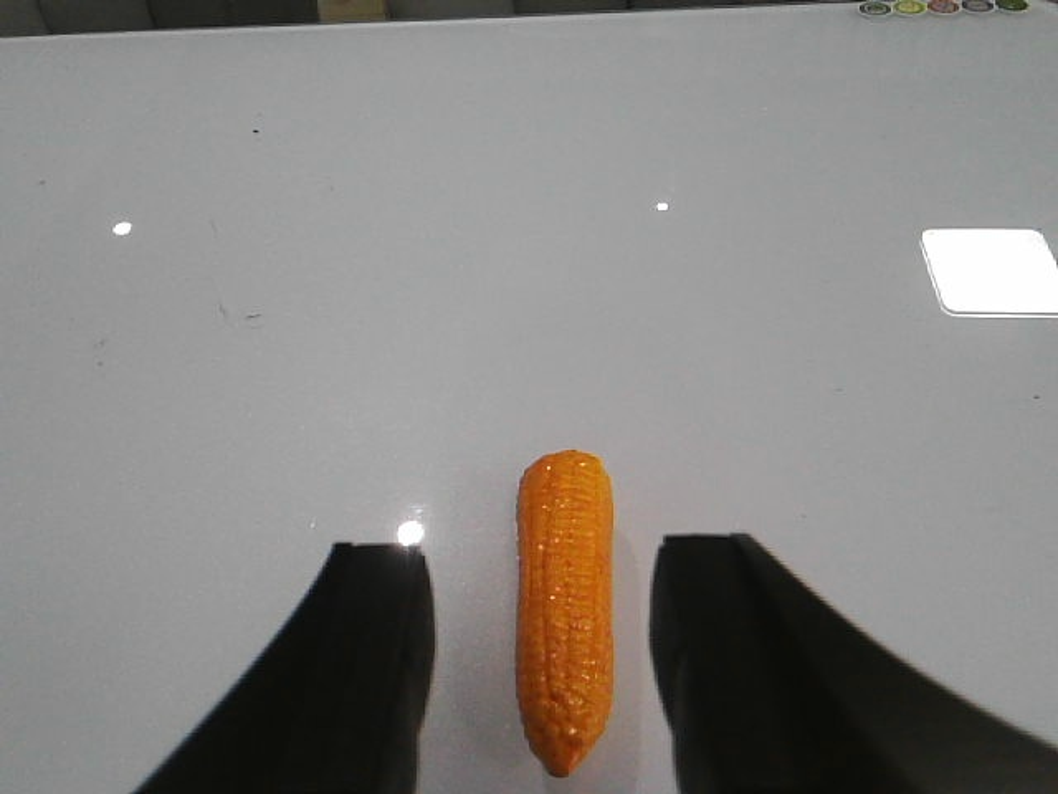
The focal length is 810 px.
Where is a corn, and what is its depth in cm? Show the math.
Position in the image: (564, 495)
Edges: (518, 613), (610, 613)
Size in the image = 610 - 518 = 92 px
Real size ≈ 3.7 cm
Depth = focal length · real size / size in the image = 810 · 3.7 / 92 = 32.6 cm
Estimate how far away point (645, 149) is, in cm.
60.4
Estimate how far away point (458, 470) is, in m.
0.423
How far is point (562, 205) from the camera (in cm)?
56.5
